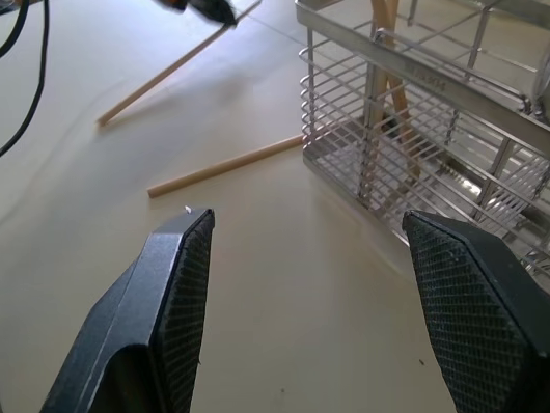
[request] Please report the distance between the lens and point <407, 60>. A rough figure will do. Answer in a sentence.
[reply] In this image, the depth of point <407, 60> is roughly 8 inches.
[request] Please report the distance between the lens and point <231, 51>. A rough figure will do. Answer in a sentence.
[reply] In this image, the depth of point <231, 51> is roughly 19 inches.
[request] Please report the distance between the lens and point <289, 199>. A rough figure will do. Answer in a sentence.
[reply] In this image, the depth of point <289, 199> is roughly 13 inches.
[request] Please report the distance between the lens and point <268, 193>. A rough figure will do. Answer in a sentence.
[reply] In this image, the depth of point <268, 193> is roughly 13 inches.
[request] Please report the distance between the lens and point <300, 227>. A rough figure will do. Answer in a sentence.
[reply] In this image, the depth of point <300, 227> is roughly 12 inches.
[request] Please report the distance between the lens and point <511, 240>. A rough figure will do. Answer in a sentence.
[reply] In this image, the depth of point <511, 240> is roughly 10 inches.
